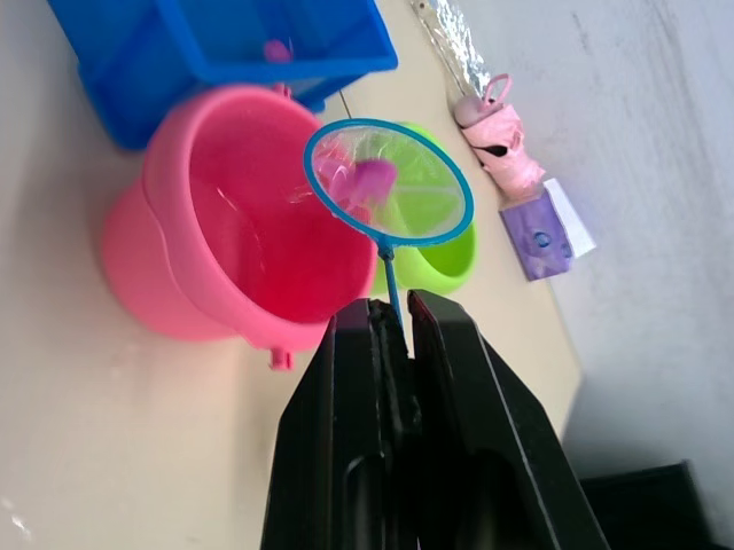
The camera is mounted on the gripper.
How far is the pink fish @ (373,180) from where the picture was taken (inches)?
Around 7.2 inches
How far is the spot at pixel (116,96) from where the picture was taken (inches)?
Around 9.0 inches
How far is the spot at pixel (609,23) from where the picture was taken (inches)?
Around 22.2 inches
How far is the spot at pixel (616,251) from where the picture was taken (inches)?
Around 26.1 inches
How far is the spot at pixel (147,80) from where the picture was taken (inches)?
Around 8.4 inches
How far is the spot at pixel (38,110) from where the picture was taken (inches)?
Around 8.4 inches
